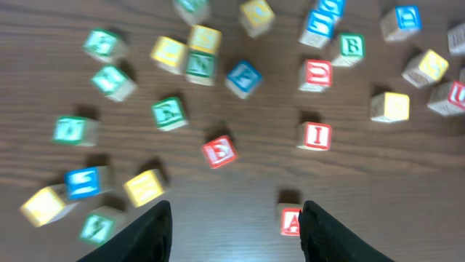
Question: Would moving the gripper right in the camera's view bring it closer to the blue block at (81, 179)?
A) yes
B) no
Answer: B

Question: Suppose the green block at (167, 109) slid a tiny bit left within the picture. Would its on-screen distance from the blue block at (81, 179) grow?
A) yes
B) no
Answer: B

Question: Scanning this photo from bottom to top, which of the blue block at (81, 179) or the green block at (167, 109) do you reach last?
A) the blue block
B) the green block
Answer: B

